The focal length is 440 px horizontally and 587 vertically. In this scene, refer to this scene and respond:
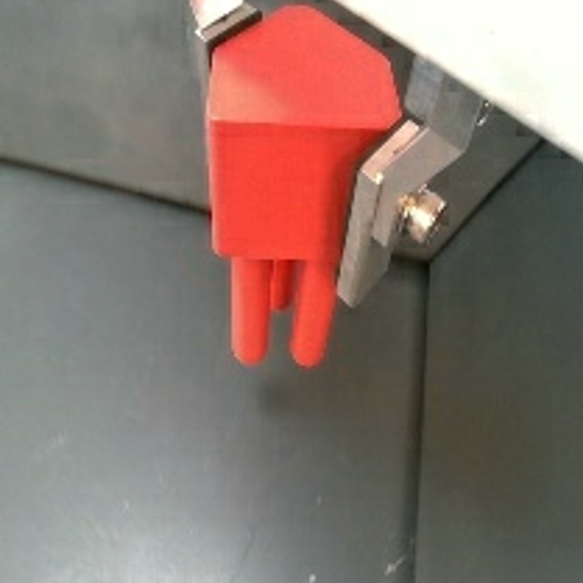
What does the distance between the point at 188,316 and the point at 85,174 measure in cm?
11.8

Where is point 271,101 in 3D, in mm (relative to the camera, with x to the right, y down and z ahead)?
(-6, -40, 124)

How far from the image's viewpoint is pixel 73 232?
27.7cm

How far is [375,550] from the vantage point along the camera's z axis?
19.6cm

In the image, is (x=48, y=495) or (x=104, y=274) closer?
(x=48, y=495)

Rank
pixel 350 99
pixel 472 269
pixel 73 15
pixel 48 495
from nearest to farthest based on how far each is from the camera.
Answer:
pixel 350 99 → pixel 48 495 → pixel 472 269 → pixel 73 15

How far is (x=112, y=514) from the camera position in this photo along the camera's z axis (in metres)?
0.196

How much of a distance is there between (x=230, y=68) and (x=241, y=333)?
0.084 m

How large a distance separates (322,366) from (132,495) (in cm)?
10.8

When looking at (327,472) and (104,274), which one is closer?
(327,472)

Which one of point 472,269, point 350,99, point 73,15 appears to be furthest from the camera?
point 73,15

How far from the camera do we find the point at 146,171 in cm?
28.6

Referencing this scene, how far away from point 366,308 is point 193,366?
0.103 metres

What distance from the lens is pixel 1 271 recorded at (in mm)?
258

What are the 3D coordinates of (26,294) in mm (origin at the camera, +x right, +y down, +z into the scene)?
(-159, 1, 251)

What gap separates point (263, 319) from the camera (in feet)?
0.597

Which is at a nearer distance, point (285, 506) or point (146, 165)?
point (285, 506)

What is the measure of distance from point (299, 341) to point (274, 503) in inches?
2.37

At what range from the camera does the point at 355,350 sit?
0.246m

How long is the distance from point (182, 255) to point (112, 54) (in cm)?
11.0

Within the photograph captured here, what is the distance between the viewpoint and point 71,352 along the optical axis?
23.5cm

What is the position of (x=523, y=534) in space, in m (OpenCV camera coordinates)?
(0.085, 0.067, 0.164)

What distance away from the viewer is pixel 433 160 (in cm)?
10.3
